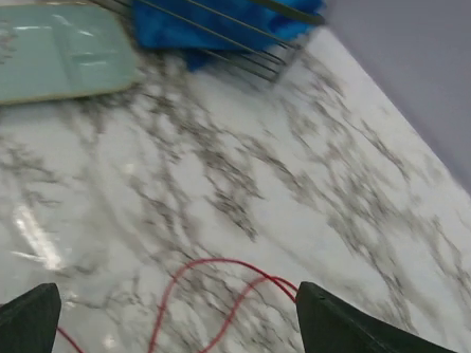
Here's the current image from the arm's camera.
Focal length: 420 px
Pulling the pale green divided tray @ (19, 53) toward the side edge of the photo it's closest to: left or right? Left
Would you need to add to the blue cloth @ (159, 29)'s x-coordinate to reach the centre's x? Yes
